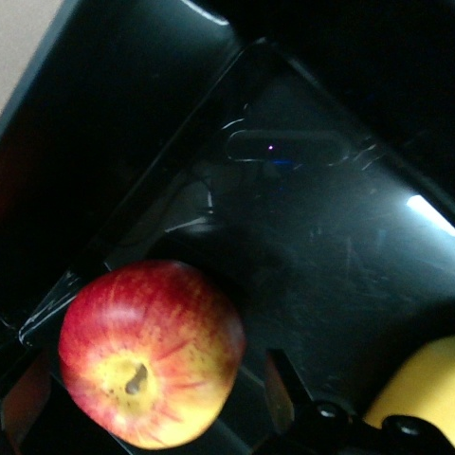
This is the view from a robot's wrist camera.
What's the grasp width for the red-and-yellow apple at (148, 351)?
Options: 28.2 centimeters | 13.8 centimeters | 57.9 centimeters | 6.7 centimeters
6.7 centimeters
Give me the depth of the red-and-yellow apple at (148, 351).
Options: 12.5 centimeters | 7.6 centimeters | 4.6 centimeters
12.5 centimeters
